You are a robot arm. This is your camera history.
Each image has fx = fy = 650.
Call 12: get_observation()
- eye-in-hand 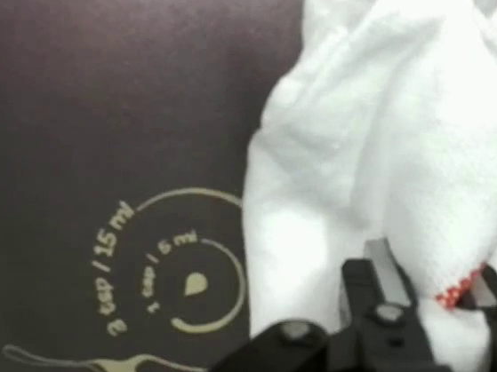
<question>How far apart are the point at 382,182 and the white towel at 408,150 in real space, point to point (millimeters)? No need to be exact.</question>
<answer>11</answer>
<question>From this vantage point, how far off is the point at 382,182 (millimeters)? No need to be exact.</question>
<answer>149</answer>
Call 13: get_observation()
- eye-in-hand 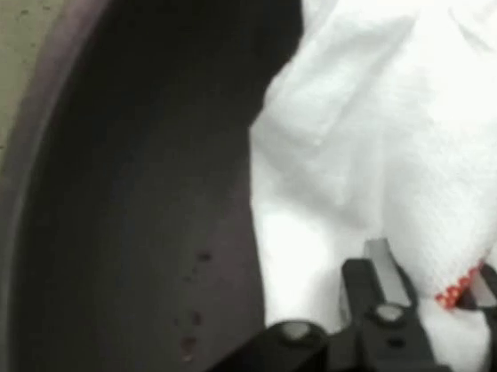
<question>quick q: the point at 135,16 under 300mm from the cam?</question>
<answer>Yes</answer>
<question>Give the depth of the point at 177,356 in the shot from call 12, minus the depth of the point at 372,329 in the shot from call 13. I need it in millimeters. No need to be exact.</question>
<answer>75</answer>
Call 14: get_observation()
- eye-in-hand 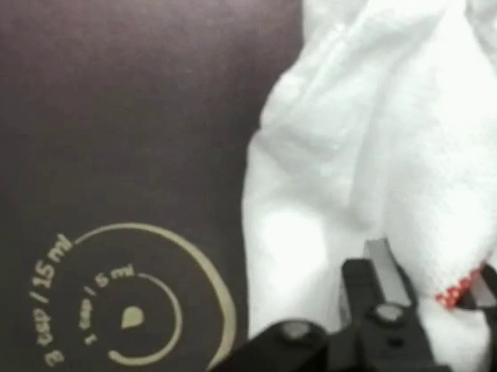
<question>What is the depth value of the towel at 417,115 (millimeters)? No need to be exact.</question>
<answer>139</answer>
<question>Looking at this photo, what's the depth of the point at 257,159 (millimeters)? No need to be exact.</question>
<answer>169</answer>
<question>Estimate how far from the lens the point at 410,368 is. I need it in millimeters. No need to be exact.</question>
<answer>103</answer>
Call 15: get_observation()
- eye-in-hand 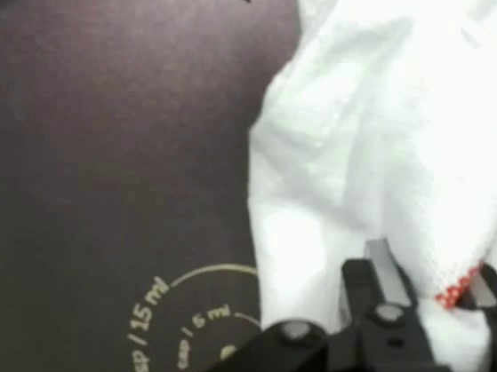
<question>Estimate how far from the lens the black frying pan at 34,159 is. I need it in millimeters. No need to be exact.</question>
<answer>196</answer>
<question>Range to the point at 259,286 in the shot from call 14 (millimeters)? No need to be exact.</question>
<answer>168</answer>
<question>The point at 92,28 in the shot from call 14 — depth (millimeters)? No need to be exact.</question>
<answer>183</answer>
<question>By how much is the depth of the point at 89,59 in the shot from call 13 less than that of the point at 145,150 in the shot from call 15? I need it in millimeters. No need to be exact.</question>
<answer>55</answer>
